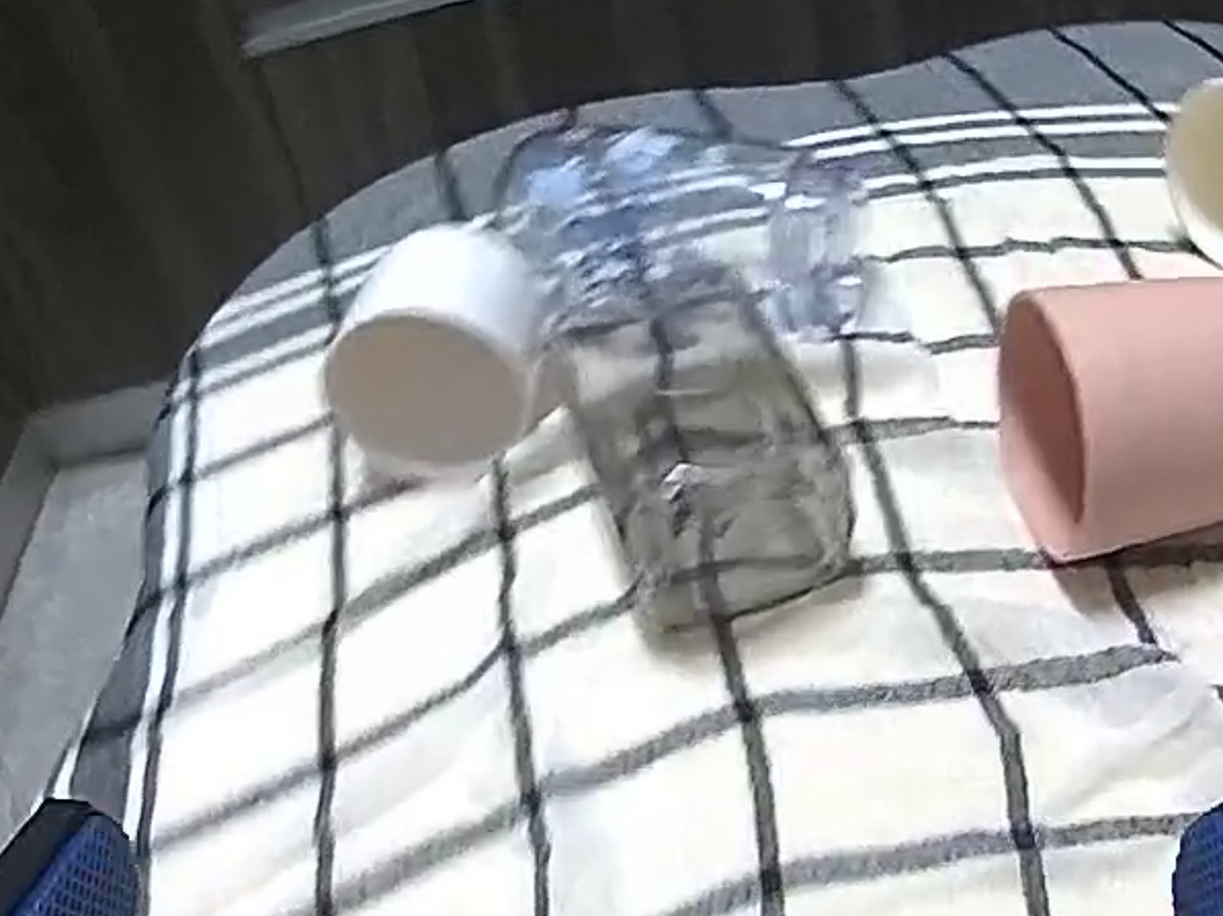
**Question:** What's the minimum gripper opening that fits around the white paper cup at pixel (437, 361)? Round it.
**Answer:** approximately 0.07 m

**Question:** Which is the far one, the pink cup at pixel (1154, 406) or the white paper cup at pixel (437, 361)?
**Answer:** the white paper cup

